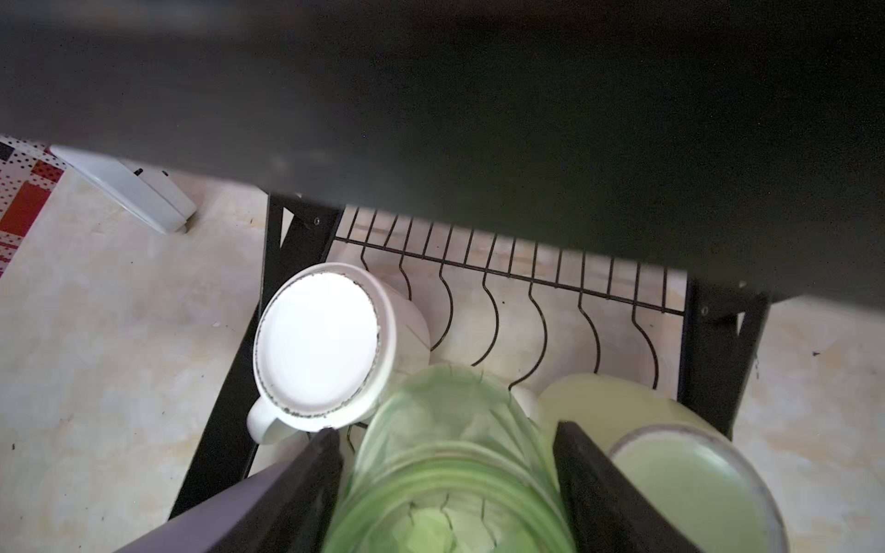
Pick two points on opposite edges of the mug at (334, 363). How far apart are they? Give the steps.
Physical size ≈ 7.9 cm
Edges: (312, 266), (348, 424)
Apparent size = sqrt((348 - 312)^2 + (424 - 266)^2) = 162 px
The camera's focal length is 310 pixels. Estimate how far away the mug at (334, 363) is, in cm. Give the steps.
Distance from the camera = focal length * physical size / apparent size = 310 * 7.9 / 162 = 15.1 cm
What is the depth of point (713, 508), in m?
0.10
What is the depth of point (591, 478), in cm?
6.8
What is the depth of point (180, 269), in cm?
32.4
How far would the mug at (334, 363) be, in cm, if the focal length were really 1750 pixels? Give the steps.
Distance from the camera = focal length * physical size / apparent size = 1750 * 7.9 / 162 = 85.3 cm
